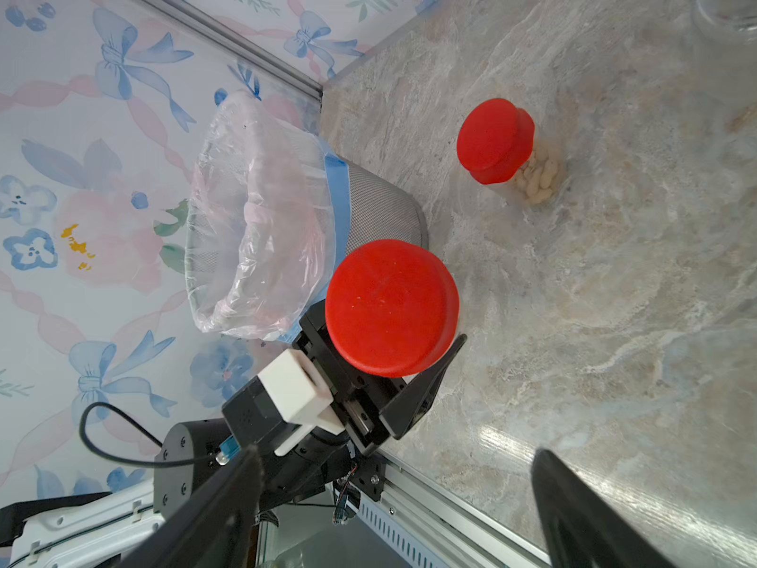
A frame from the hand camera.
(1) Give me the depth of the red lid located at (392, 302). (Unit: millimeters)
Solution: The depth is 153 millimeters.
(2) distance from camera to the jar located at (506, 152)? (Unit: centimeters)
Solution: Estimated at 29.2 centimeters.
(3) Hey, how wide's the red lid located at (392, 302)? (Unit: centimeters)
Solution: Around 6.6 centimeters across.
